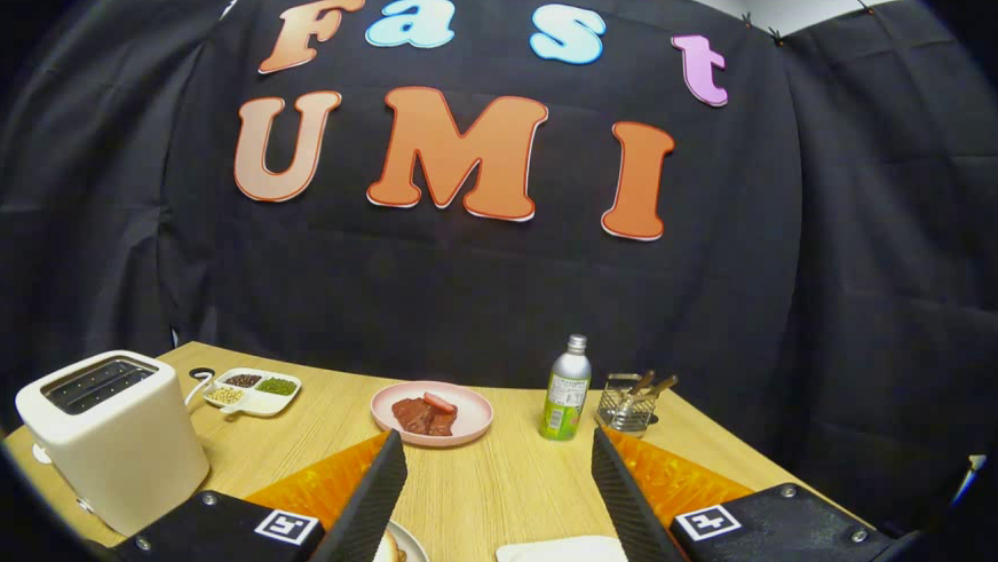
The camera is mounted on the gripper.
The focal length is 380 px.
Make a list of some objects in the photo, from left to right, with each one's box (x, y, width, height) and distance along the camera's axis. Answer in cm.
- white divided dish: [203, 367, 99, 50]; 48.5 cm
- orange letter: [235, 92, 106, 109]; 78.7 cm
- orange letter: [367, 87, 181, 135]; 76.0 cm
- pink plate: [370, 381, 123, 67]; 59.6 cm
- red meat slice: [391, 397, 43, 37]; 53.9 cm
- blue letter: [530, 3, 77, 61]; 73.4 cm
- green bottle: [540, 334, 52, 107]; 53.1 cm
- orange letter: [602, 121, 73, 121]; 80.6 cm
- purple letter: [672, 35, 56, 73]; 75.3 cm

